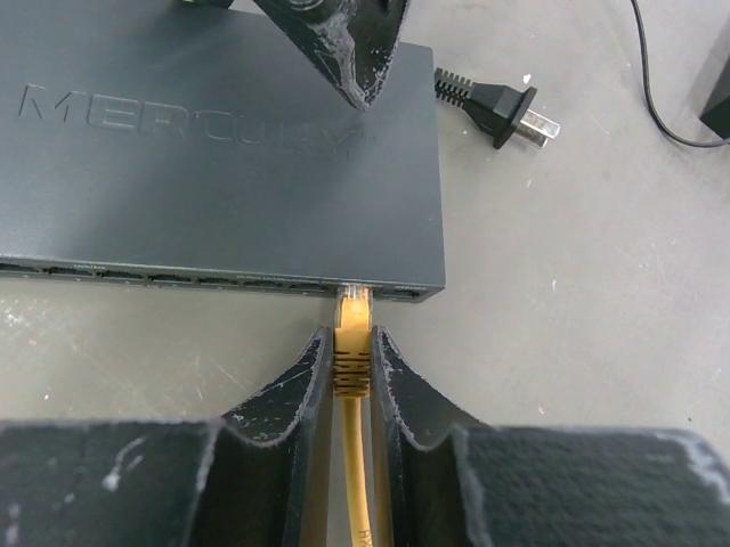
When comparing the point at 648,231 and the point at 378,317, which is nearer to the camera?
the point at 378,317

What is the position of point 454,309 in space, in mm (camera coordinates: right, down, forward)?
(35, 13, 176)

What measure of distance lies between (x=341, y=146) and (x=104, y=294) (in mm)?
93

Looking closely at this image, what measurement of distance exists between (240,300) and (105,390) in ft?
0.16

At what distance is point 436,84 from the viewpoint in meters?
0.19

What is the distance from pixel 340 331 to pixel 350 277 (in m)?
0.02

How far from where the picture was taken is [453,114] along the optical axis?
0.20 m

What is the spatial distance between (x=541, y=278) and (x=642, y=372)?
59 mm

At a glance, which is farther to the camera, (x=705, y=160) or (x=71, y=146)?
(x=705, y=160)

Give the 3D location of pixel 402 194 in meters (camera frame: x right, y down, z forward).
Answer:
(0.013, -0.029, 0.157)

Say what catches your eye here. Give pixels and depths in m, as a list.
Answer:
- dark grey switch (171, 182): 0.136 m
- port (395, 293): 0.161 m

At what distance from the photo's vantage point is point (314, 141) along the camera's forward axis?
152 mm

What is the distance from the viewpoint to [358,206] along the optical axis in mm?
150

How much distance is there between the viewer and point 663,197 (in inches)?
8.74

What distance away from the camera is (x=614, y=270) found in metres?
0.20

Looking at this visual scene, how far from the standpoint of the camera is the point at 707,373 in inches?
7.80

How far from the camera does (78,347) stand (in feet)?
0.46

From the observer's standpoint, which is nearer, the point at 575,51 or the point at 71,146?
the point at 71,146
